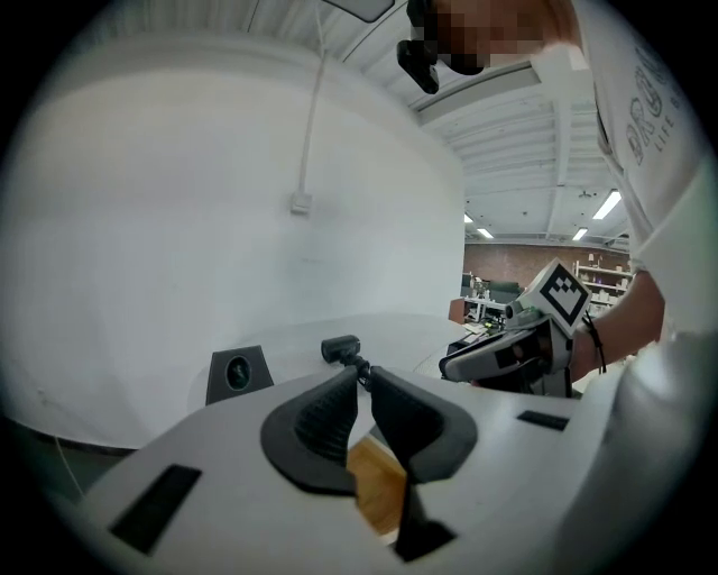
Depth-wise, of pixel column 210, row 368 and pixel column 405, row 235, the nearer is pixel column 210, row 368.
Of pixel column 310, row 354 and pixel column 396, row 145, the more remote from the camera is pixel column 396, row 145.
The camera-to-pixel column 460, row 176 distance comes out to 169.8 cm.
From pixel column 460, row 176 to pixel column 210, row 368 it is 259.3 cm.
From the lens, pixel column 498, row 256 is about 455.8 cm away.
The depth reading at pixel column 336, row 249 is 85.7 cm.
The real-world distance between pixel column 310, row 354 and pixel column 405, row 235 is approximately 99.8 cm.
